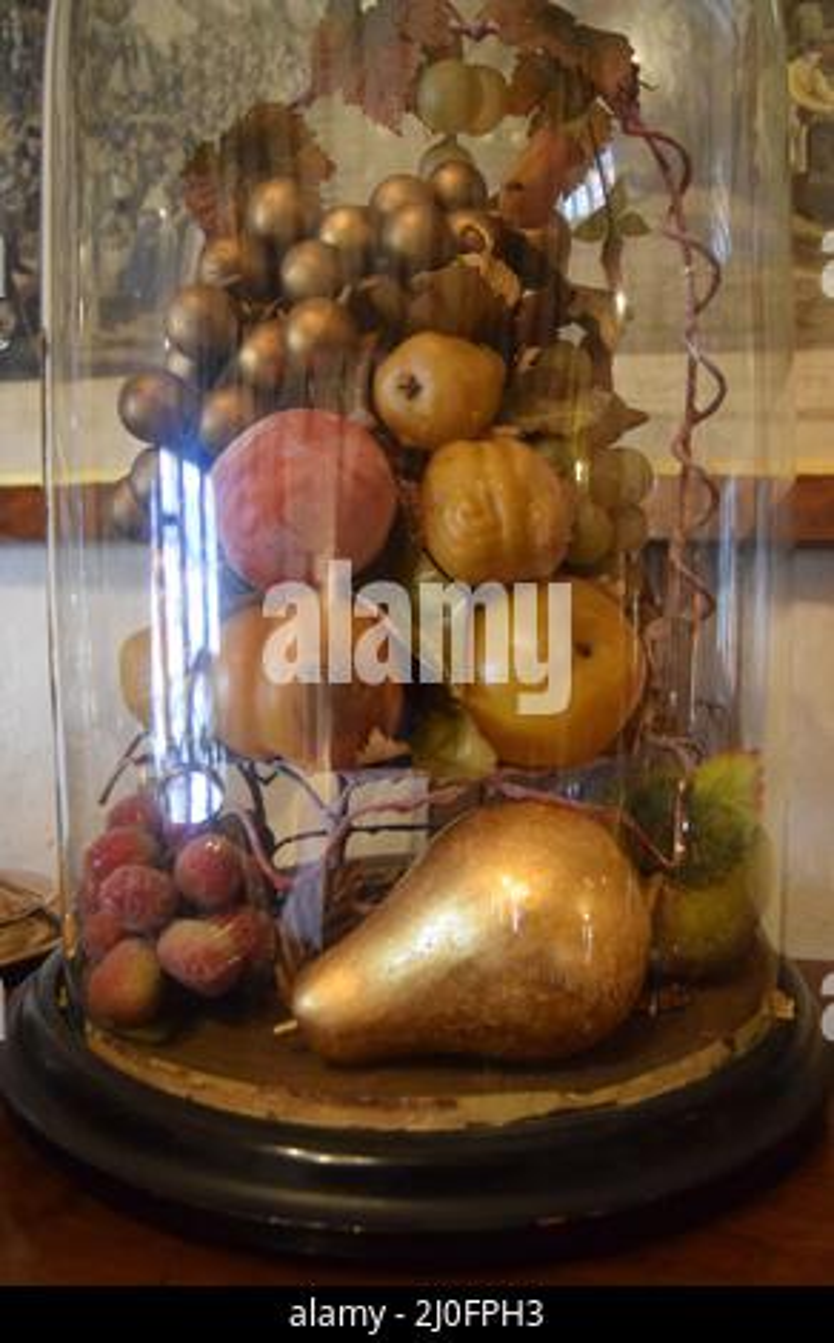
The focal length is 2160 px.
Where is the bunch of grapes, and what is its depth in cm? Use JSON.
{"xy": [167, 915], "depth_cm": 65.1}
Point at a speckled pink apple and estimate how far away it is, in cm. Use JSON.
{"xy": [304, 498], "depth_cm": 62.8}
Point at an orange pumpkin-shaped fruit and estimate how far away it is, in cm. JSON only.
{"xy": [495, 512], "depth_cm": 62.3}
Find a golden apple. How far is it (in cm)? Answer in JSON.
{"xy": [589, 687], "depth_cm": 64.3}
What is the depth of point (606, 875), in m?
0.626
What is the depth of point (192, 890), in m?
0.649
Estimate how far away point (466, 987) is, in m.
0.614
